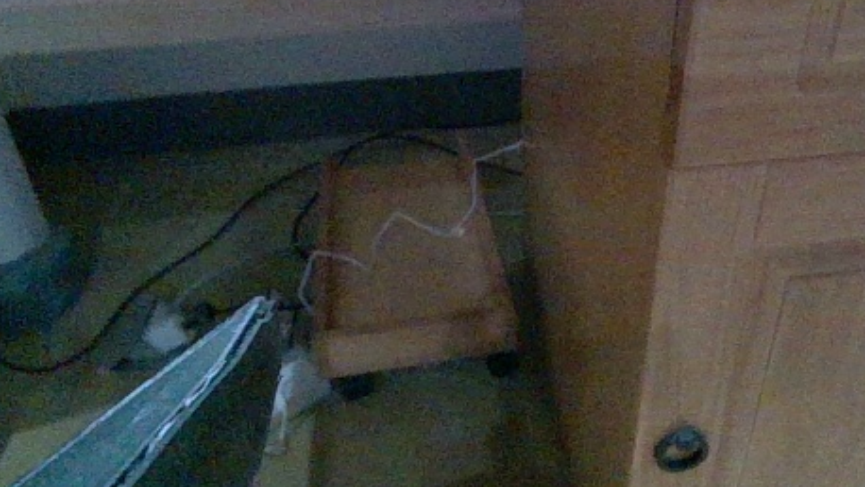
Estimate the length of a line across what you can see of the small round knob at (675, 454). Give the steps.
Real size ≈ 4.2 cm
Edges: (661, 469), (699, 431)
Size in pixels = √((699 - 661)² + (469 - 431)²) = 54 px
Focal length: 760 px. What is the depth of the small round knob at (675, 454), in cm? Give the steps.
Distance from the camera = focal length × real size / size in pixels = 760 × 4.2 / 54 = 59.1 cm
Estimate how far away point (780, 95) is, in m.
0.40
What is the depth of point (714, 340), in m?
0.50
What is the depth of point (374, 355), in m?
0.88
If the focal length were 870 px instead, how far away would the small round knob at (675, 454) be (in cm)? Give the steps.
Distance from the camera = focal length × real size / size in pixels = 870 × 4.2 / 54 = 67.7 cm
